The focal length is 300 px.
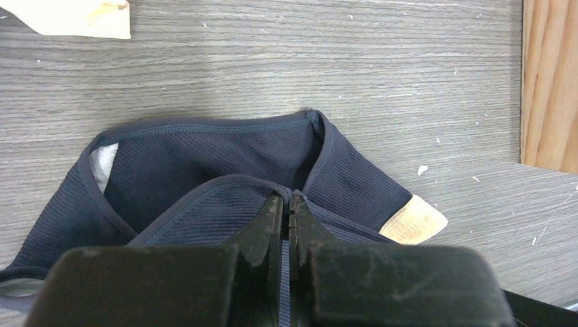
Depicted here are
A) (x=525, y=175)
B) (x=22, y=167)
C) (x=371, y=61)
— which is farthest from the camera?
(x=525, y=175)

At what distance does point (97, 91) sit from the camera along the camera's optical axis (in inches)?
6.10

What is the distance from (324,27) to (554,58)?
0.639ft

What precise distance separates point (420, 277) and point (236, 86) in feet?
0.542

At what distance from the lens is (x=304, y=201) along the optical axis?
12.8cm

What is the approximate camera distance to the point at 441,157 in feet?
0.804

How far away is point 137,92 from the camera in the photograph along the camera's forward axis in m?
0.162

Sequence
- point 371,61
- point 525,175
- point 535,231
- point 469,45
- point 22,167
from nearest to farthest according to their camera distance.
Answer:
point 22,167
point 371,61
point 469,45
point 525,175
point 535,231

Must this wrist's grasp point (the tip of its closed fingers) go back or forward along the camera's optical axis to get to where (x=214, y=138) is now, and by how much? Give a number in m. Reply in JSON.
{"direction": "forward", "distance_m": 0.024}

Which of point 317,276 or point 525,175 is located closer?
point 317,276

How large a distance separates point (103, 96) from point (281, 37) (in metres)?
0.107

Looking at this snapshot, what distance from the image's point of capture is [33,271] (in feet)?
0.500

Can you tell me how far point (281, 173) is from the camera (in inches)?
7.77

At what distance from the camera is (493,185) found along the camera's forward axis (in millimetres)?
273

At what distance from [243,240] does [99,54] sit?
0.135 meters

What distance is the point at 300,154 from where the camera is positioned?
19.9cm

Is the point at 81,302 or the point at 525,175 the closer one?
the point at 81,302

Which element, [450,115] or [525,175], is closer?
[450,115]

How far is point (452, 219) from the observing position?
26.3 cm

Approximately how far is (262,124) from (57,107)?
10.9 centimetres

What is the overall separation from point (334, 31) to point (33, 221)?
8.19 inches

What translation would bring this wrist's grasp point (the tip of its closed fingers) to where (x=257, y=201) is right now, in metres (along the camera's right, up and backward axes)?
(-0.017, -0.004, -0.029)

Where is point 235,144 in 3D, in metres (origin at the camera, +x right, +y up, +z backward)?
(-0.033, 0.013, -0.181)

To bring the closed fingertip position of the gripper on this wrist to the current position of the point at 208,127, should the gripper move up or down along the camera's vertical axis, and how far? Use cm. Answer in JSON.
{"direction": "up", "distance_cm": 4.0}

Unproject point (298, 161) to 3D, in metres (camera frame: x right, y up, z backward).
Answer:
(0.006, 0.002, -0.200)

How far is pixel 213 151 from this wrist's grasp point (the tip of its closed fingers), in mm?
55

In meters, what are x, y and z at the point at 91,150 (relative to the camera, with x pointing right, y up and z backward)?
(-0.103, 0.008, -0.153)
